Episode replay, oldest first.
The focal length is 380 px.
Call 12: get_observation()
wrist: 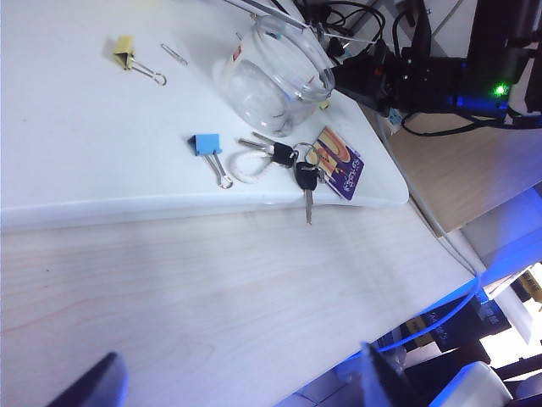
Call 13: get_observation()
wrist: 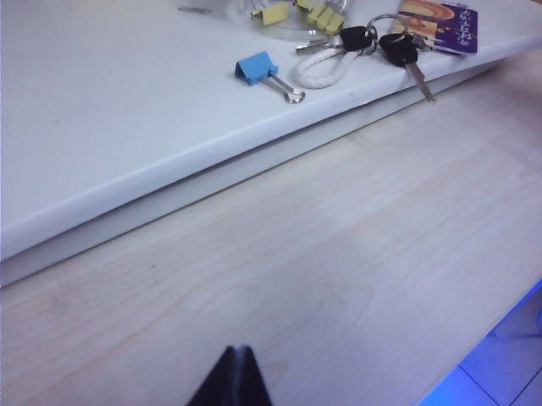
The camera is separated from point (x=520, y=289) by 23.4 cm.
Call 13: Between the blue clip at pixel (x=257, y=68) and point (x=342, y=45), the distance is 7.2 cm.
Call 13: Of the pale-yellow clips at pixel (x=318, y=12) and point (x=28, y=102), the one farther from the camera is the pale-yellow clips at pixel (x=318, y=12).
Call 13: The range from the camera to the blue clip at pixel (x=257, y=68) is 25.3 cm.
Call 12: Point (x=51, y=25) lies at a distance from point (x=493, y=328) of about 144.0 cm.
